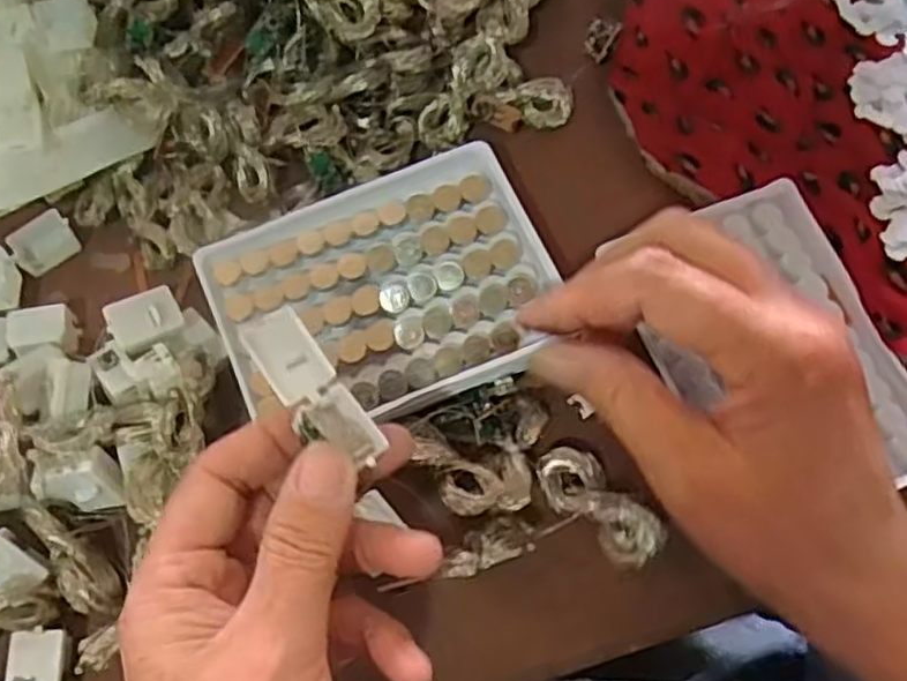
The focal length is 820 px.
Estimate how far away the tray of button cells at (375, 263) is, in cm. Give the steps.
Edges: (229, 359), (542, 239)
True span ≈ 13.0 cm
Span in pixels = √((542 − 229)² + (359 − 239)²) = 335 px
Depth = focal length × true span ÷ span in pixels = 820 × 13.0 ÷ 335 = 31.8 cm
